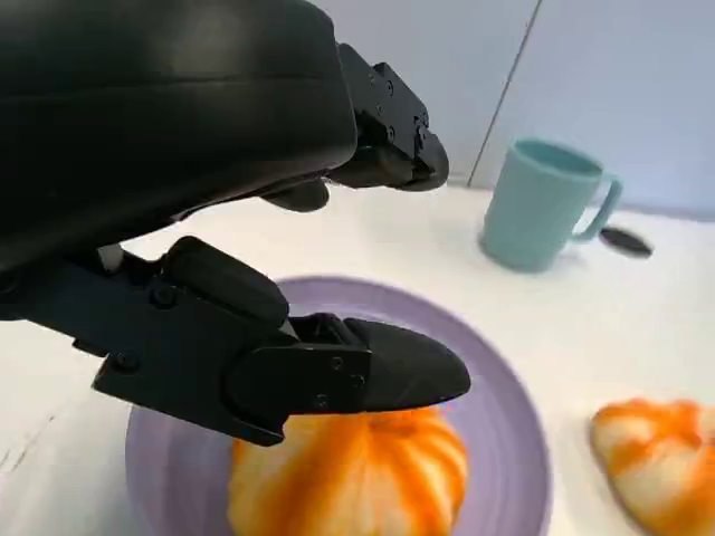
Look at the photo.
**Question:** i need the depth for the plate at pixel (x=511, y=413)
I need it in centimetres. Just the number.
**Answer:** 23.9

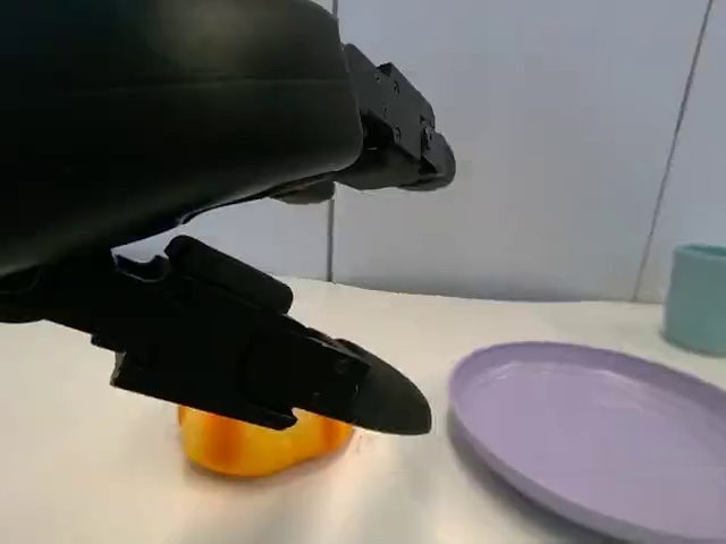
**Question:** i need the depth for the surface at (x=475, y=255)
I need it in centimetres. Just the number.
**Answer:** 56.8

